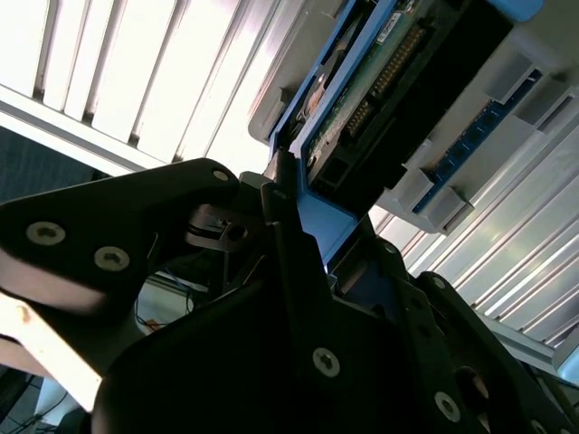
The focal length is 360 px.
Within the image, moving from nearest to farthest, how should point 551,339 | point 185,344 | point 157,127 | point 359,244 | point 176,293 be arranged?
point 185,344
point 359,244
point 157,127
point 551,339
point 176,293

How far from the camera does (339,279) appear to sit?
0.435 feet

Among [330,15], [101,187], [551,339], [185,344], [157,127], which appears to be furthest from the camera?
[551,339]

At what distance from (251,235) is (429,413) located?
0.07 meters

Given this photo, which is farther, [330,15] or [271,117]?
[271,117]

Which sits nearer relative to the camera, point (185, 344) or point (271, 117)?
point (185, 344)

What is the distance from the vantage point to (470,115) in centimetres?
28.7

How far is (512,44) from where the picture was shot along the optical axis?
0.26 m

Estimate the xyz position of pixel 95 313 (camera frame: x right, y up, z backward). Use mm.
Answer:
(-35, -18, -65)

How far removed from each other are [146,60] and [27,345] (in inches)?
10.20

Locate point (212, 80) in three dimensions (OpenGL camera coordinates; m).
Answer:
(-0.060, 0.106, -0.282)

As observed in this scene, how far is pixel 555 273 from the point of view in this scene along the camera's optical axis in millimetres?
378

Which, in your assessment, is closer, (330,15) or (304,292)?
(304,292)

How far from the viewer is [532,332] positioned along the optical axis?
1.395 ft

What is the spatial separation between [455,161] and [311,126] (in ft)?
0.60

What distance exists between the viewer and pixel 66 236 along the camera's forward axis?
0.224 feet

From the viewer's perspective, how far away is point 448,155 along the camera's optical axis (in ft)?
0.97

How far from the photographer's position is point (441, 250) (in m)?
0.36

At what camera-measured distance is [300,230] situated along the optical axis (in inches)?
3.87

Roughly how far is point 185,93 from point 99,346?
0.850ft

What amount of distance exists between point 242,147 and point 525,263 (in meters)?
0.31

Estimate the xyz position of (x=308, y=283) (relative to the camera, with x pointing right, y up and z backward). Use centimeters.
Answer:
(0.4, -1.5, -8.0)

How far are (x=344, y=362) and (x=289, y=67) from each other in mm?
248
